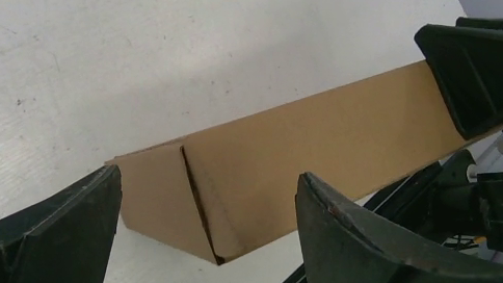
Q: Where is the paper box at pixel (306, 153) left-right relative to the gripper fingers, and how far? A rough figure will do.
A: Right by 5cm.
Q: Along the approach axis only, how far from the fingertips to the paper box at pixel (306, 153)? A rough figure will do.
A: Roughly 4cm.
